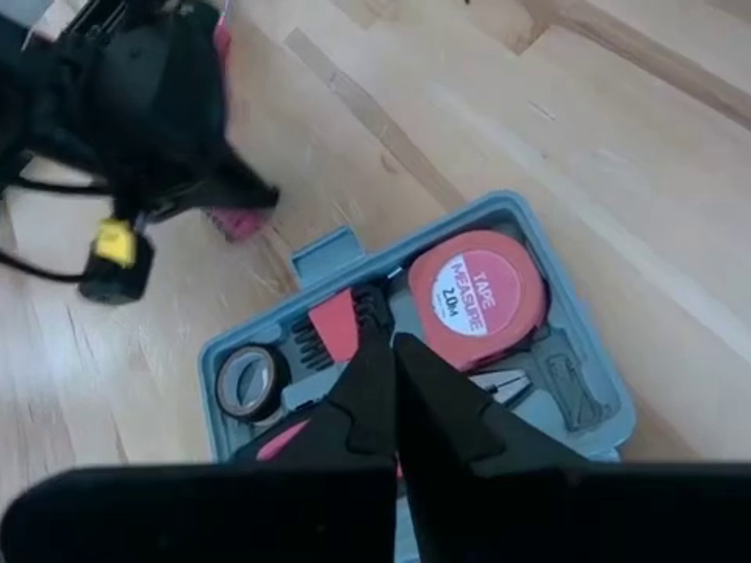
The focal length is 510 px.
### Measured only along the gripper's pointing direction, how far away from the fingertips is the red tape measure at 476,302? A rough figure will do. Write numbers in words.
Five inches

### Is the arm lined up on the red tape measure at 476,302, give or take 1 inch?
No

